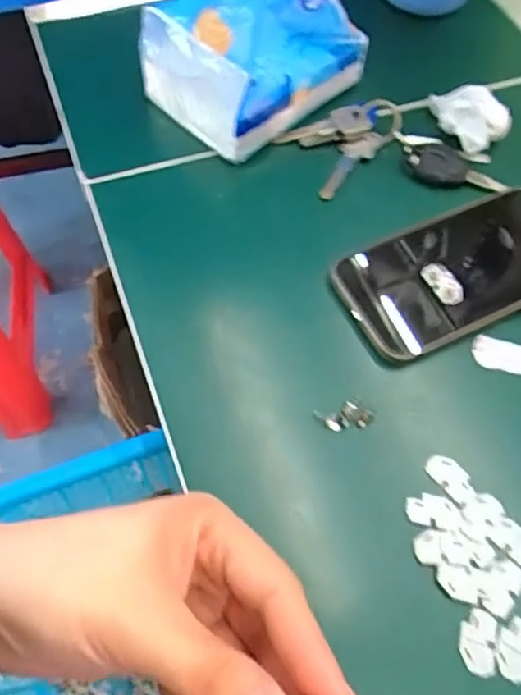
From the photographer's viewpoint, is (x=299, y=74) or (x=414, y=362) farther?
(x=299, y=74)

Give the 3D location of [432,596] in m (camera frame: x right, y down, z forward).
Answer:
(0.082, 0.118, 0.300)

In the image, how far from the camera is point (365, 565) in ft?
1.003

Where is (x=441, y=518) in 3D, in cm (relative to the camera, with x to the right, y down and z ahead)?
(9.1, 8.6, 31.6)

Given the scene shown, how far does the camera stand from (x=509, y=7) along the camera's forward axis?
53.1 cm

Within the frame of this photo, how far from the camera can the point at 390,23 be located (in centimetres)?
54.8

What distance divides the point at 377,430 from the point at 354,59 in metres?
0.278

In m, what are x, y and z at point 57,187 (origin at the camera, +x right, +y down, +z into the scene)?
(-0.401, -0.316, 1.178)

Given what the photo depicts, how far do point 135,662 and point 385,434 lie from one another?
0.627 ft

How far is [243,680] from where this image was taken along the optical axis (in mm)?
180

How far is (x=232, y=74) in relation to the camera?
1.203ft

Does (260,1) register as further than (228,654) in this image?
Yes

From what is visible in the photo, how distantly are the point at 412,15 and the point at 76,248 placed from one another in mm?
903

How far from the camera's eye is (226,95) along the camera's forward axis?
1.237 ft

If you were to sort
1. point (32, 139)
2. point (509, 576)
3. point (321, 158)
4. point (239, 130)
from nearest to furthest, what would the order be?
1. point (509, 576)
2. point (239, 130)
3. point (321, 158)
4. point (32, 139)

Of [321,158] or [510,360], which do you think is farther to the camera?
[321,158]

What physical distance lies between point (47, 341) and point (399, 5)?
874 mm

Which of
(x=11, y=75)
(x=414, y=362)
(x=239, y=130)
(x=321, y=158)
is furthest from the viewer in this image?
(x=11, y=75)

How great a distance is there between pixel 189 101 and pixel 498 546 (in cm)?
32.9

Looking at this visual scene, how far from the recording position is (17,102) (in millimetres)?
791

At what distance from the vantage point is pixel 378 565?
306mm

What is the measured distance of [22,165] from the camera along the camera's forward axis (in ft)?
3.450

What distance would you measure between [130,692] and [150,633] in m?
0.240
